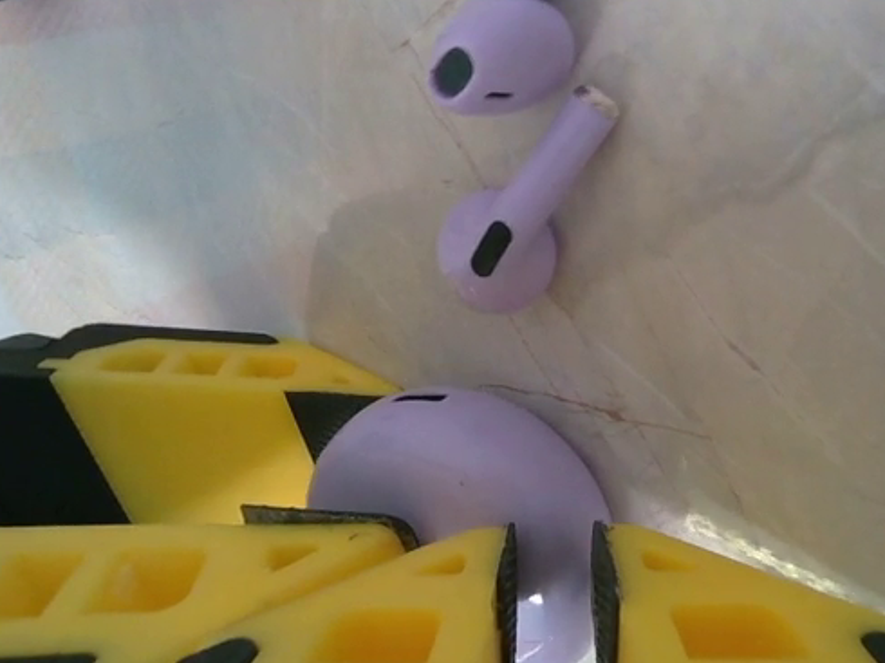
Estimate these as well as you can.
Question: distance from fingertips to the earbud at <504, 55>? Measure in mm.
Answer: 63

